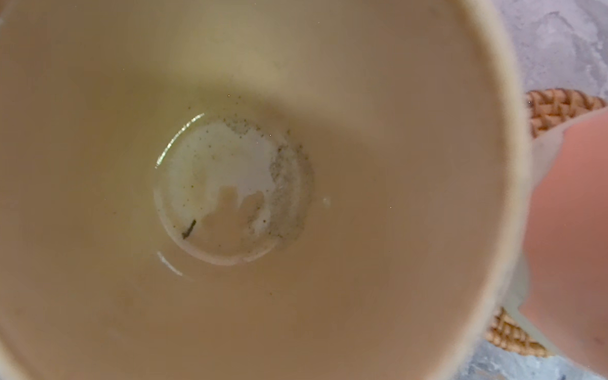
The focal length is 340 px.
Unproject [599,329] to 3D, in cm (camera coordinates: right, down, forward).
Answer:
(8.1, 3.8, 11.4)

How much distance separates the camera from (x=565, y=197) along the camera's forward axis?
0.401 ft

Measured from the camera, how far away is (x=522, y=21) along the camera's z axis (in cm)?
17.7

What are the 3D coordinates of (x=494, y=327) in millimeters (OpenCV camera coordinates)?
(78, 56, 164)

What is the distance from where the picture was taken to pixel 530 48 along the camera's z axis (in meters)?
0.18

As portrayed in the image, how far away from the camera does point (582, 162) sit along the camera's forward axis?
0.399 ft

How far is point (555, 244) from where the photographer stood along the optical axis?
12.4 cm

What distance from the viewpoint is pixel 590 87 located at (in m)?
0.18

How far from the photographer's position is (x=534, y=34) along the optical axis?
0.18 m

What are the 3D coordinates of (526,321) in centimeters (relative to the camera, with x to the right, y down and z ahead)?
(7.7, 4.5, 14.0)

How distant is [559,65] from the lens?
0.593 feet

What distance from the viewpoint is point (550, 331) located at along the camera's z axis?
5.27 inches
